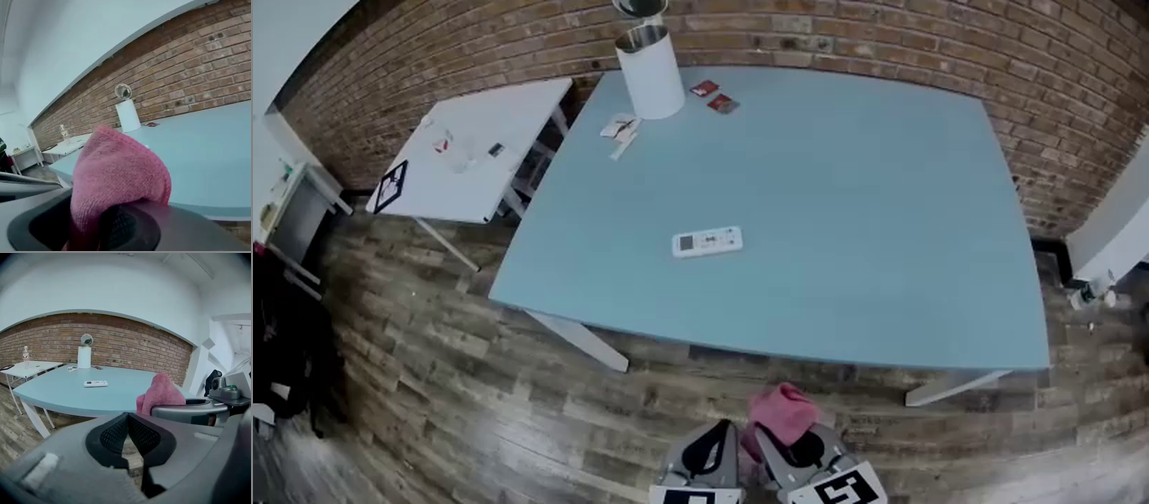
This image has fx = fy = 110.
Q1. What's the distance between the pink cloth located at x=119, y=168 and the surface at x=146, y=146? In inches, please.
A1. ~16.4 inches

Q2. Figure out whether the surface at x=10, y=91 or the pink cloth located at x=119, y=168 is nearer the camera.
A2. the pink cloth located at x=119, y=168

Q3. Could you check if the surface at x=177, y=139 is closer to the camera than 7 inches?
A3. no

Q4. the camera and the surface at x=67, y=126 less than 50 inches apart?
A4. no

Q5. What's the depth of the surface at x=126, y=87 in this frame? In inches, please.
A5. ~34.1 inches

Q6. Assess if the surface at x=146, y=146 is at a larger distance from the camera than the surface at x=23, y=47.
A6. no

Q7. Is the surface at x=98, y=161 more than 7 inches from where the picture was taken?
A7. no

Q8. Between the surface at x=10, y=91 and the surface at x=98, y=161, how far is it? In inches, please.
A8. ~184.8 inches

